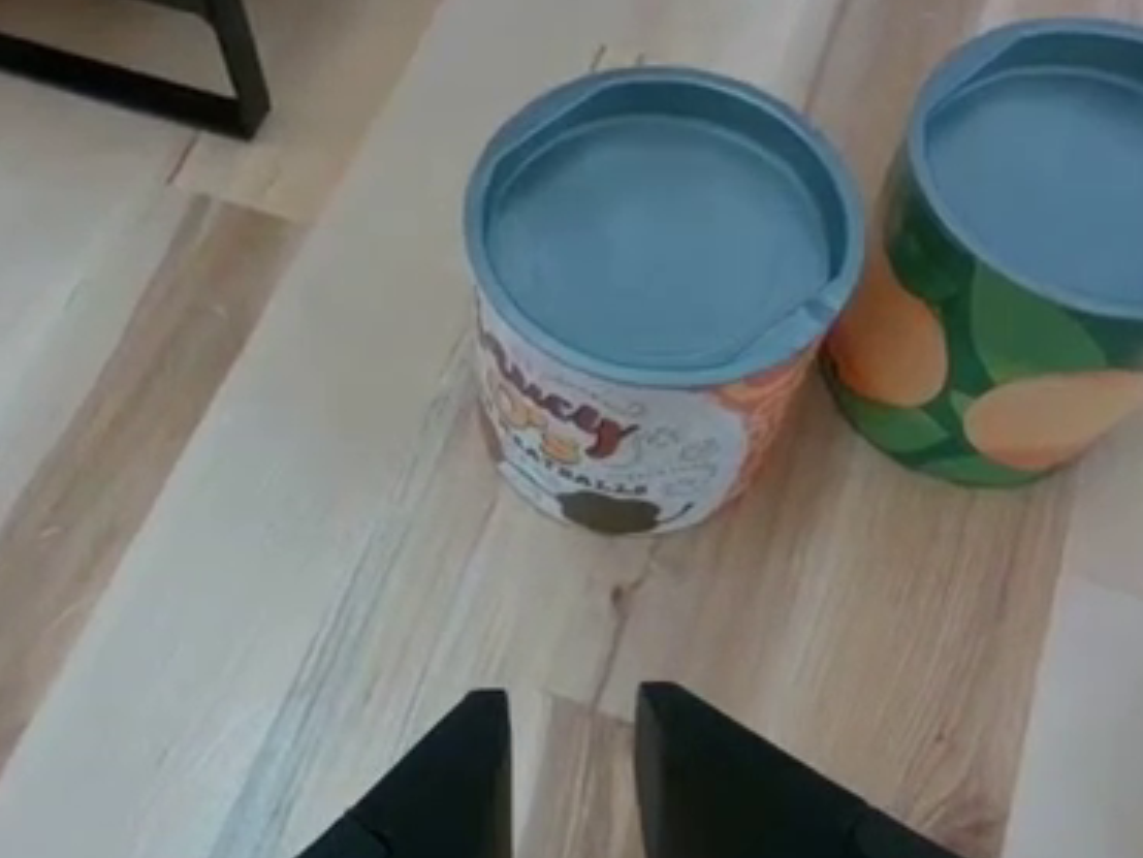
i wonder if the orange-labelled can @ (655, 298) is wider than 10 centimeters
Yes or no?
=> no
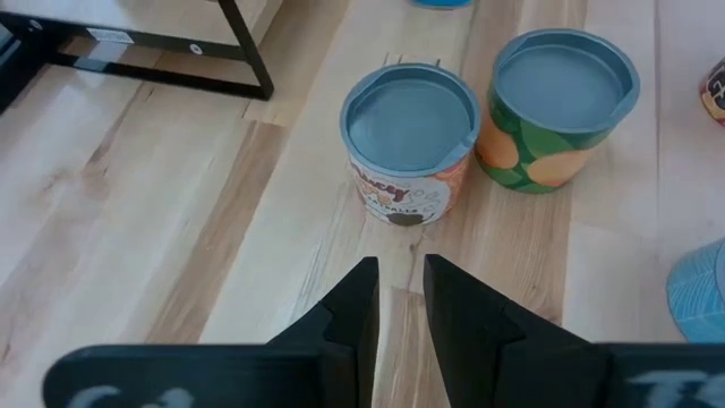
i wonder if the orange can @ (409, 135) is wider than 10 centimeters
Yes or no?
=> no
